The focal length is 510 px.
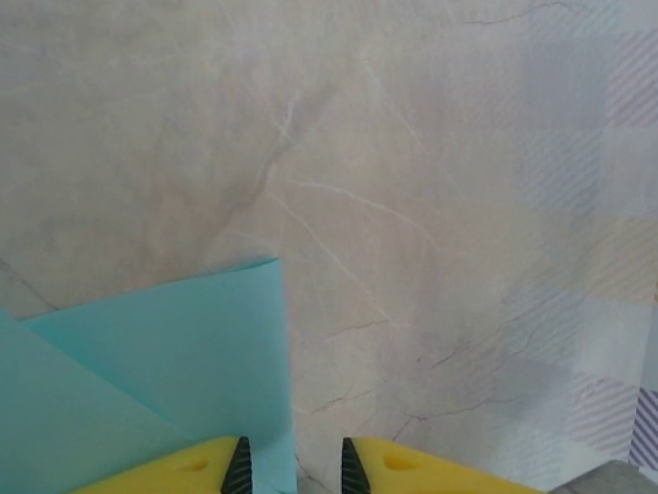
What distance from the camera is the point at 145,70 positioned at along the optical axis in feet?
0.237

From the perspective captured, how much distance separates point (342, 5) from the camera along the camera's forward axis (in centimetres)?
10.3

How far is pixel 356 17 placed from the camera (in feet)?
0.350

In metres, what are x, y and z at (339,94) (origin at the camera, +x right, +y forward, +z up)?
(0.002, 0.106, 0.031)

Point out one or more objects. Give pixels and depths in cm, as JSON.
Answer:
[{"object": "paper", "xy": [79, 386], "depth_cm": 6.8}]

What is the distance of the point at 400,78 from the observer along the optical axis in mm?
121

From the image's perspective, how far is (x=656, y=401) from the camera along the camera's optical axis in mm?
538

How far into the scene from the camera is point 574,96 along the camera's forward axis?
0.221 metres

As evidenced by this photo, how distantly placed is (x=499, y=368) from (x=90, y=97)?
17.6cm

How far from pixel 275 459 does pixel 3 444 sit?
0.184ft

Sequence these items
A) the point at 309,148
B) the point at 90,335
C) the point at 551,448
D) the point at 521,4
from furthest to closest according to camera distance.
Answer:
the point at 551,448, the point at 521,4, the point at 309,148, the point at 90,335

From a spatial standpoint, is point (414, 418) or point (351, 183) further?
point (414, 418)

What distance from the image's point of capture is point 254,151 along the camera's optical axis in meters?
0.090

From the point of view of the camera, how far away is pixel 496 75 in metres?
0.160

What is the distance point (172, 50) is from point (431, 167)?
0.266ft

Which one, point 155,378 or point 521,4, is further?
point 521,4

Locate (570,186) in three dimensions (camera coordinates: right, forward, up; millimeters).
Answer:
(107, 234, 27)

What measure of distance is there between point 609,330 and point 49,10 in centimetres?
36.4
